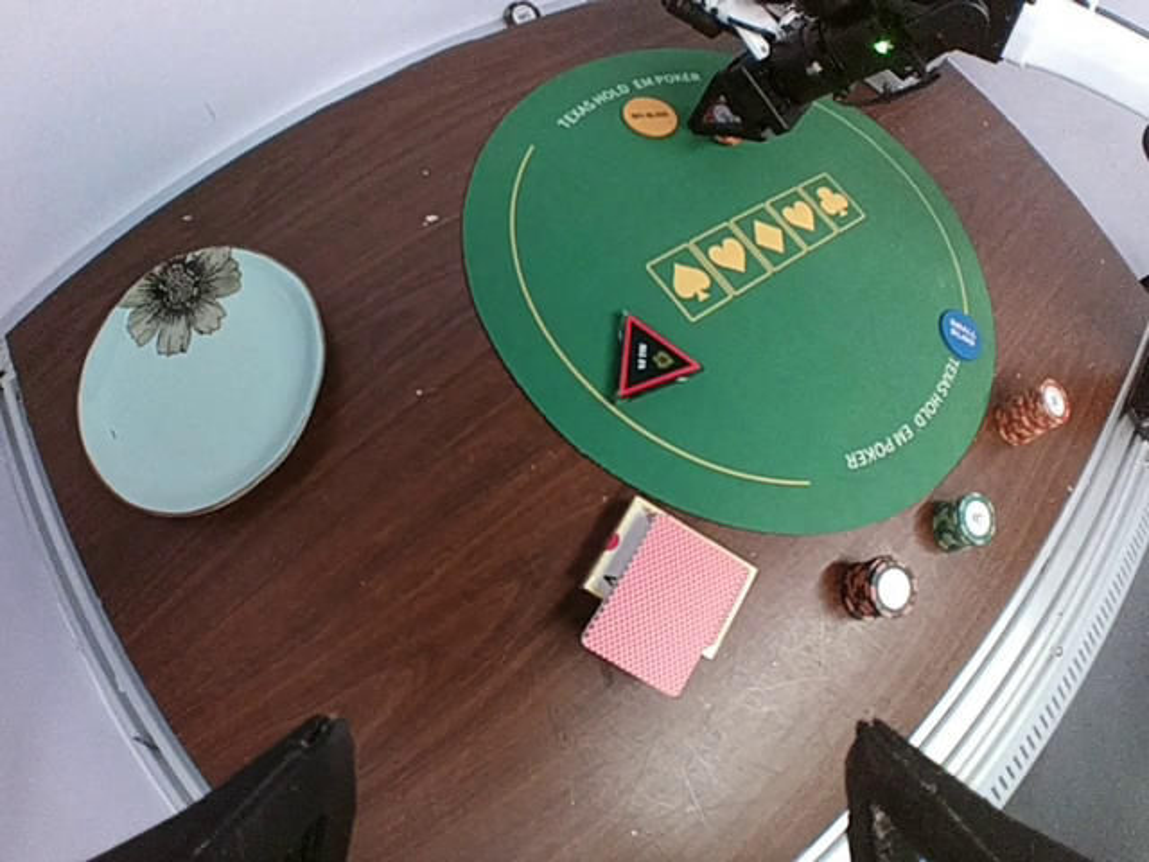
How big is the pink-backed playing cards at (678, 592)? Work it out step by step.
True size ≈ 8.9 cm
Endpoints: (628, 672), (711, 542)
Size in the image = √((711 − 628)² + (672 − 542)²) = 154 px
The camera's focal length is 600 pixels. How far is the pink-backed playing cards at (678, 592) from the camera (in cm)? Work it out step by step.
Depth = focal length × true size ÷ size in the image = 600 × 8.9 ÷ 154 = 34.7 cm
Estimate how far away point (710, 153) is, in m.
0.48
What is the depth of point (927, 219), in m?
0.50
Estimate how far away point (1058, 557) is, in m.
0.42
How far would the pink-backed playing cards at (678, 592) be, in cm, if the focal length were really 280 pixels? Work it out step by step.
Depth = focal length × true size ÷ size in the image = 280 × 8.9 ÷ 154 = 16.2 cm
